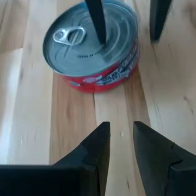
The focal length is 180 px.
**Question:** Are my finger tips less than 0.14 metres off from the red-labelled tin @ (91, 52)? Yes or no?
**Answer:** Yes

